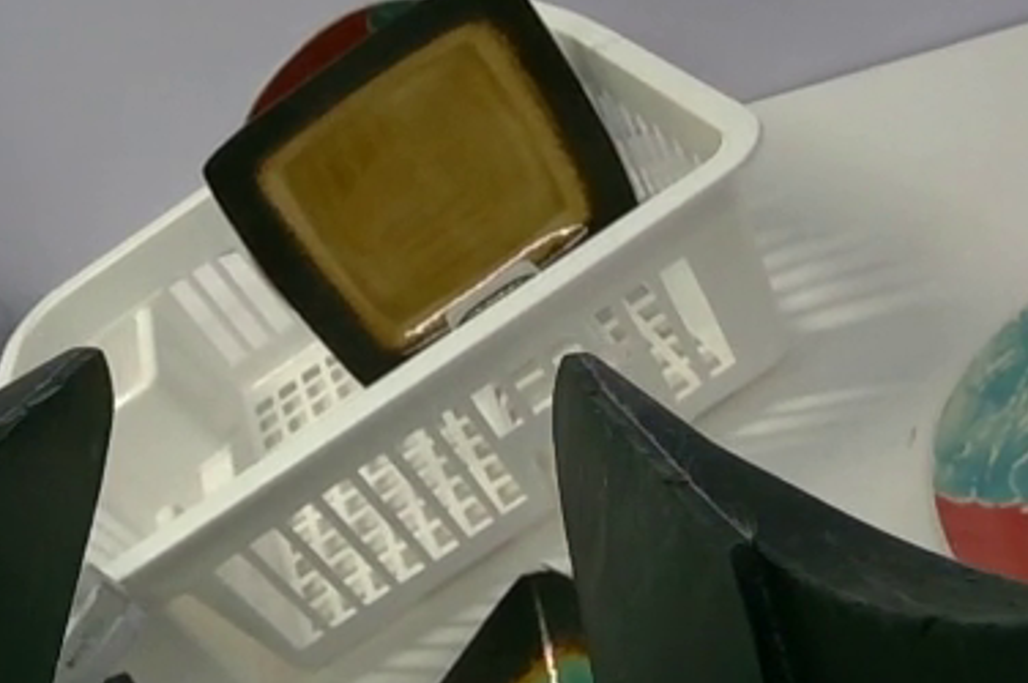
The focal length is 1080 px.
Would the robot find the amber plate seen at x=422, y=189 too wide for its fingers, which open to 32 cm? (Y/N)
N
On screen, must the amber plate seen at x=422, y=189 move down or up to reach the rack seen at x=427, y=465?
Down
